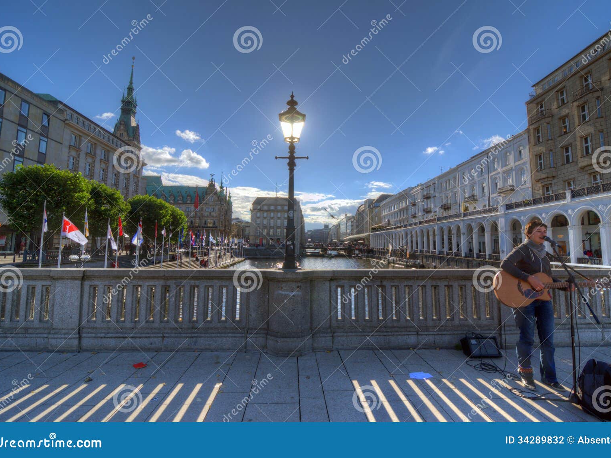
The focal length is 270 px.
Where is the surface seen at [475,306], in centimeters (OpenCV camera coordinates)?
(341, 155, 529)

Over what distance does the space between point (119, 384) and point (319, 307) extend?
329 cm

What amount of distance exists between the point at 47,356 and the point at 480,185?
52.8 meters

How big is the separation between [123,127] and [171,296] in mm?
86592

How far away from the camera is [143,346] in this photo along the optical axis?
16.4ft

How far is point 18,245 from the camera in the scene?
1366 inches

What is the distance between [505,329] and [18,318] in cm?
929

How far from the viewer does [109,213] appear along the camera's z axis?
33470mm

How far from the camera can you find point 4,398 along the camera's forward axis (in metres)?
3.34

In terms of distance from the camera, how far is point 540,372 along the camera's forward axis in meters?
3.88

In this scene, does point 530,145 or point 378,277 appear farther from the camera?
point 530,145

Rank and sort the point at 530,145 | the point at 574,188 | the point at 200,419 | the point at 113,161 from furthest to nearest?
the point at 113,161 > the point at 530,145 > the point at 574,188 > the point at 200,419

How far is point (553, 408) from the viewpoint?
124 inches

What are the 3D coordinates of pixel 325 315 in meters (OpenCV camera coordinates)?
(0.40, 1.69, 5.18)

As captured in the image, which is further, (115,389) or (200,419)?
(115,389)

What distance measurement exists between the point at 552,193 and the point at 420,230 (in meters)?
31.6

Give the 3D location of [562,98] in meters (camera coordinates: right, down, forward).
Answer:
(28.44, -14.41, 29.13)

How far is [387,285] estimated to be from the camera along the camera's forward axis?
5.32 m

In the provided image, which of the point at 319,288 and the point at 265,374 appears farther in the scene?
the point at 319,288

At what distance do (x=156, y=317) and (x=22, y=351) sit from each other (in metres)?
2.40

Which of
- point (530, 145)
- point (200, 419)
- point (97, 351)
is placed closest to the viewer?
point (200, 419)

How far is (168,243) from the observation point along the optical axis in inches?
1840
